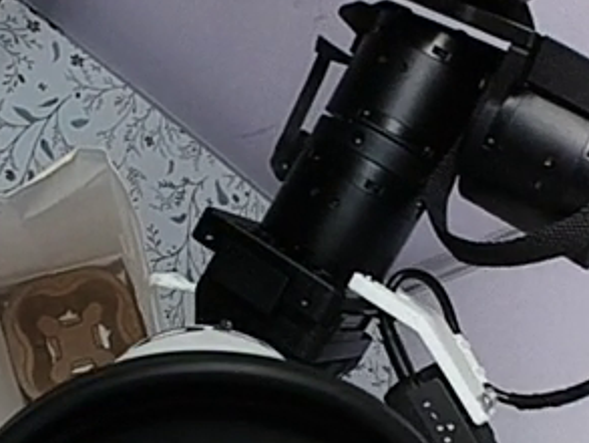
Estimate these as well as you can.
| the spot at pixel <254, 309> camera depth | 25.3 cm |
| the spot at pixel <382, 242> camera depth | 26.4 cm |
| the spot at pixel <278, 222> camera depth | 26.9 cm |
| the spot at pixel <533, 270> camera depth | 92.8 cm |
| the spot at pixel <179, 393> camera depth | 8.9 cm |
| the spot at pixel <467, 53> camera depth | 25.6 cm |
